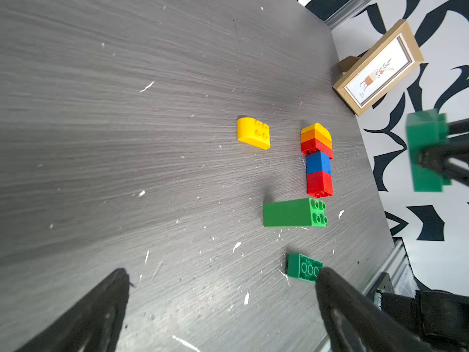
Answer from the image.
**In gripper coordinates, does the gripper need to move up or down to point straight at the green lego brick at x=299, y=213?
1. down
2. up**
1.

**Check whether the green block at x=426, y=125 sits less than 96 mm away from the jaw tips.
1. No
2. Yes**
1.

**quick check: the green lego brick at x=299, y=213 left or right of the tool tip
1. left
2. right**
2.

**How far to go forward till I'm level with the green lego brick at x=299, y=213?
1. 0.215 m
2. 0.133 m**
2.

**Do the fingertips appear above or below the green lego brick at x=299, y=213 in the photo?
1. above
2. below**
2.

